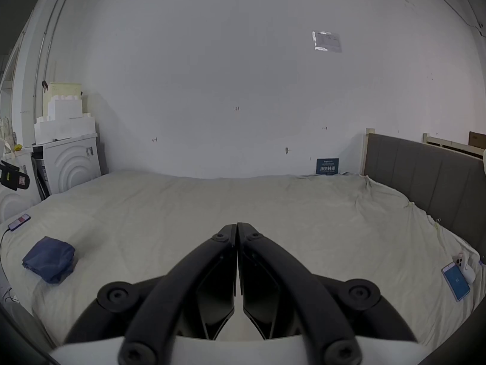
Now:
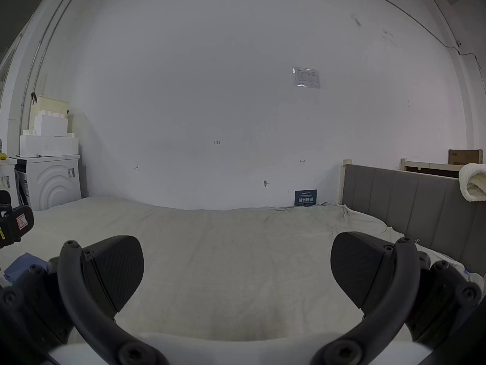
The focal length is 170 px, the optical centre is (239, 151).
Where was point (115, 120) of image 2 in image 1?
[130, 94]
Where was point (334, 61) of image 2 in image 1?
[355, 27]
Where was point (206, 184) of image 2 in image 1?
[226, 152]
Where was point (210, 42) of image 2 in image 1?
[223, 8]
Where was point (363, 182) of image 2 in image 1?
[386, 153]
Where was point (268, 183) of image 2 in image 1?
[289, 150]
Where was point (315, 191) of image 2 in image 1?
[337, 160]
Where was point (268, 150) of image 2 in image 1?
[290, 116]
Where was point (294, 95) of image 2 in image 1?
[315, 60]
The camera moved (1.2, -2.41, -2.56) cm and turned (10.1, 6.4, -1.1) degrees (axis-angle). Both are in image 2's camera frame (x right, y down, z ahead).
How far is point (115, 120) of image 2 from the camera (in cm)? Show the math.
Same point in image 1: (130, 94)
Lens distortion: too large to triangulate
Depth ≈ 115.1 cm
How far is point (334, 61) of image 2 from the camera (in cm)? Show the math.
Same point in image 1: (355, 27)
Lens distortion: too large to triangulate
Depth ≈ 117.1 cm
